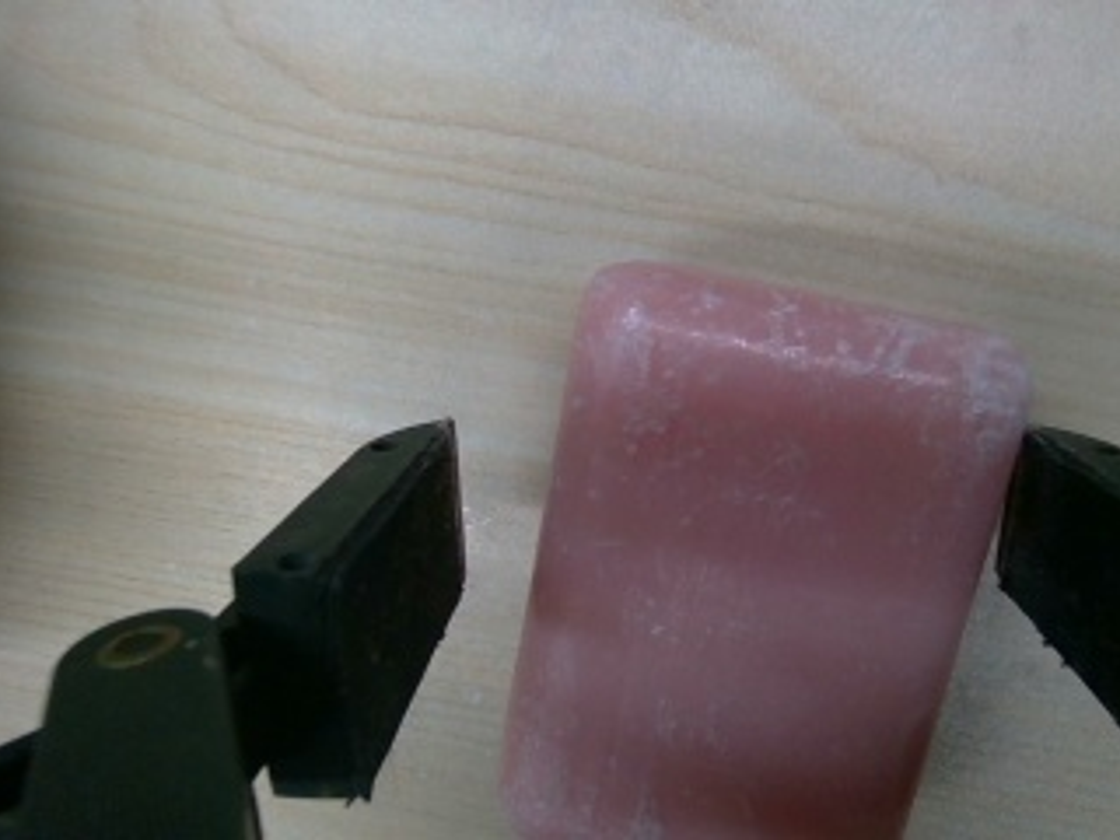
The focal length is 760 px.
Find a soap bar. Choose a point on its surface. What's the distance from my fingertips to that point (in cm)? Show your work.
Where the fingertips would meet: at (723, 463), depth ≈ 11.2 cm
Soap bar: at (796, 421), depth ≈ 7.5 cm
Forward = object depth − fingertip depth = 7.5 − 11.2 = -3.7 cm
Right of the fingertips ≈ 0.4 cm
Down from the fingertips ≈ -0.6 cm
Distance = √(forward² + right² + down²) = √((-3.7)² + 0.4² + (-0.6)²) = 3.8 cm
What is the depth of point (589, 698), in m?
0.08
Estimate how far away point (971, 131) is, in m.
0.10
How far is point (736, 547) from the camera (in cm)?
7.9
